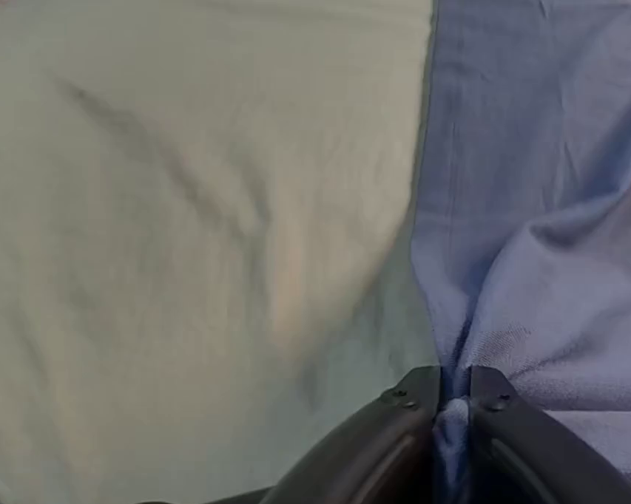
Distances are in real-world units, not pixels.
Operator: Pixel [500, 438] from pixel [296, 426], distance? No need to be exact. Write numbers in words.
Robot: Thirteen centimetres
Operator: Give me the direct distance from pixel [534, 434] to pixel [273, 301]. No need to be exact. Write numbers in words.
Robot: Fifteen centimetres
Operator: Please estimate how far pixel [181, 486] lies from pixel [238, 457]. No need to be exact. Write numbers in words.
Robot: Three centimetres
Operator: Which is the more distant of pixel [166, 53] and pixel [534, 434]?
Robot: Pixel [166, 53]
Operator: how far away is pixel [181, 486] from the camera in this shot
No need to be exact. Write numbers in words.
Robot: Eighteen centimetres
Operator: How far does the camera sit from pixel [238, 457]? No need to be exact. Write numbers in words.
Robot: Eighteen centimetres
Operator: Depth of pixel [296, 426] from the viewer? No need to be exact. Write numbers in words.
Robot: Eighteen centimetres
